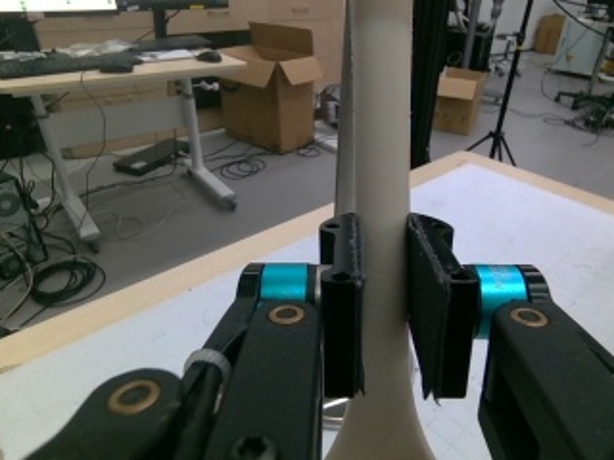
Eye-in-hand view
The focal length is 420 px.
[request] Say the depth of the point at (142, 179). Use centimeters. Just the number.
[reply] 219.3
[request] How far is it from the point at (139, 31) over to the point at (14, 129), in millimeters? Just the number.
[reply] 857
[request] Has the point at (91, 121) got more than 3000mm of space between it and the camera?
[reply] no
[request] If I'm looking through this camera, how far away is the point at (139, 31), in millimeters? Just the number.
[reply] 2216
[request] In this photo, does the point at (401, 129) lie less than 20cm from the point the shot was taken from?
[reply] yes
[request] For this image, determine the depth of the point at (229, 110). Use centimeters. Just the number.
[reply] 262.3
